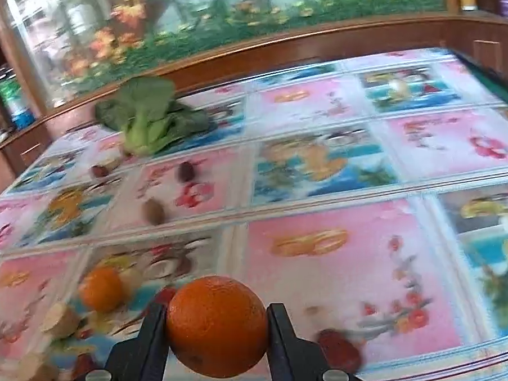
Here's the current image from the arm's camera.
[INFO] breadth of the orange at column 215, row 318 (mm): 32
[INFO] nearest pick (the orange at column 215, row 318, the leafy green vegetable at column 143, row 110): orange
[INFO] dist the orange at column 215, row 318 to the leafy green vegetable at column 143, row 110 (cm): 36
